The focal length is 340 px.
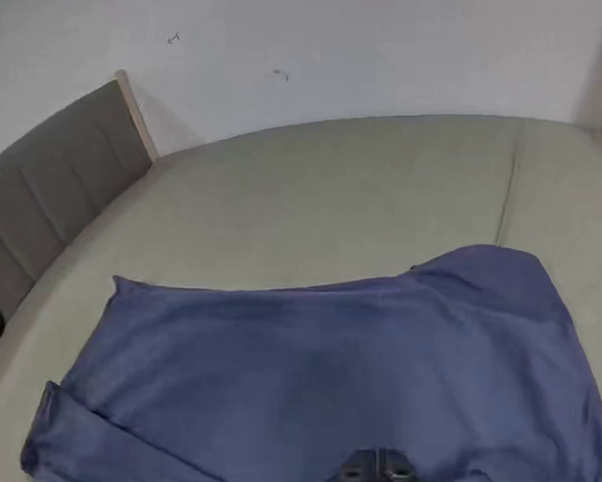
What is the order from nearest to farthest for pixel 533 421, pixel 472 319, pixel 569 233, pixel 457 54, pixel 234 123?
pixel 533 421
pixel 472 319
pixel 569 233
pixel 457 54
pixel 234 123

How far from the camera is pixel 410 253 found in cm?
40.7

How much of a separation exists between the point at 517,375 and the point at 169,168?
1096 mm

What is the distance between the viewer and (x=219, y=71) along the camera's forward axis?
99.3 centimetres

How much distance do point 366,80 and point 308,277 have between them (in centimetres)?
68.0

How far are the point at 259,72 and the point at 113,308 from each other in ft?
2.547

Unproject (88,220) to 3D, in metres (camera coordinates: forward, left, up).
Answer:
(0.968, 0.679, 0.096)

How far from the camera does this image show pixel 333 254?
17.58 inches

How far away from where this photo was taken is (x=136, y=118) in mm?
1148

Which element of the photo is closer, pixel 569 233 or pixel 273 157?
pixel 569 233

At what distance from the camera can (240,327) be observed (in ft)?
1.196

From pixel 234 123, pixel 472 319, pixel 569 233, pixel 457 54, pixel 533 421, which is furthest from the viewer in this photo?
pixel 234 123

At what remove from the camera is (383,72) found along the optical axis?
0.836m

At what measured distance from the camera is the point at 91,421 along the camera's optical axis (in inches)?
11.93

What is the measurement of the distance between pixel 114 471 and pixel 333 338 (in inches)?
10.52

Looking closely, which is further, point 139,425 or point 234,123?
point 234,123

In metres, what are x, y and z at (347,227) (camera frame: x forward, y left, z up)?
(0.487, -0.067, 0.019)

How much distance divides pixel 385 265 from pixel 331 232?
0.115 meters

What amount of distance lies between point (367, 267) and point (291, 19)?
781 millimetres

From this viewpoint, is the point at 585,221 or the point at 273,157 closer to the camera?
the point at 585,221

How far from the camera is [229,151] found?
3.203 ft

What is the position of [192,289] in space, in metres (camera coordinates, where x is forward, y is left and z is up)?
(0.457, 0.152, -0.062)

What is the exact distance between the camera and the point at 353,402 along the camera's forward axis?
0.848ft
